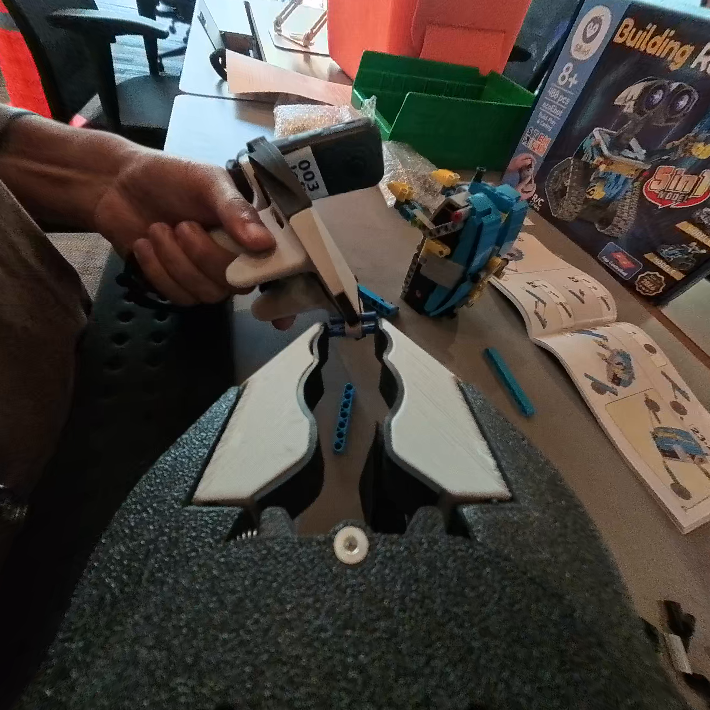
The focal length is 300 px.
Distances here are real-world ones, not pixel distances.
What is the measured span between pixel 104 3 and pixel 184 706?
4.022 meters

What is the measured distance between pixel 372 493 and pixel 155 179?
24.0cm

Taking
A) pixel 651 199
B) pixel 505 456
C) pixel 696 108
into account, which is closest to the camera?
pixel 505 456

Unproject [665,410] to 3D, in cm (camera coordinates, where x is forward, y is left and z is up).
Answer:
(28.1, -29.3, -5.2)

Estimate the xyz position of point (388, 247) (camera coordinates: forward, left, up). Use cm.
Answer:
(37.3, -4.1, 13.5)

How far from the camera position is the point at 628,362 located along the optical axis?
299 mm

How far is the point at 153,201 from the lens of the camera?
0.611 feet

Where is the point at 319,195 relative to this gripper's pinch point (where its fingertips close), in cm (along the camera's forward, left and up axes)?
(9.6, 2.9, 11.8)

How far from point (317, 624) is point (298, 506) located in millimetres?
32

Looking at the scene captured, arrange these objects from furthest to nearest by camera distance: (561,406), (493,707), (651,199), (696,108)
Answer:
(651,199), (696,108), (561,406), (493,707)

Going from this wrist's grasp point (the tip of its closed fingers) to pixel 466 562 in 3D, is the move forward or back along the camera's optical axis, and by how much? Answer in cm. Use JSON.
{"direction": "back", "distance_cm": 10.3}

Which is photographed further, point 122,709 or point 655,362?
point 655,362

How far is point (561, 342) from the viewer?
0.991 feet

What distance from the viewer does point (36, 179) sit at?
0.584ft

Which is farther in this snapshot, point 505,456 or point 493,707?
point 505,456

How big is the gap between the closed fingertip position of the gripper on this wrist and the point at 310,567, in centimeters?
11.5

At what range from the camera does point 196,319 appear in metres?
0.237

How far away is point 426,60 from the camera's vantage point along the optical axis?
1.807ft

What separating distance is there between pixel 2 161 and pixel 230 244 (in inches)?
5.24

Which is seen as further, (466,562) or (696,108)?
(696,108)

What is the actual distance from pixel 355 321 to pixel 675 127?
451 millimetres

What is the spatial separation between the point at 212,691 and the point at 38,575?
17.4 centimetres

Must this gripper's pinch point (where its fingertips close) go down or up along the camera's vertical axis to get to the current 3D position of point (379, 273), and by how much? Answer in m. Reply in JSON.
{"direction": "up", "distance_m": 0.078}

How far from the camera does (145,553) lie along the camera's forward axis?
0.177 ft

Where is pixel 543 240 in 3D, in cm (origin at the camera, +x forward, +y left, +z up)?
(44.1, -27.8, 16.9)

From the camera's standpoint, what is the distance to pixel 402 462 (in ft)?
0.230

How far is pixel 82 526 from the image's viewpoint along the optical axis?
15.1 cm
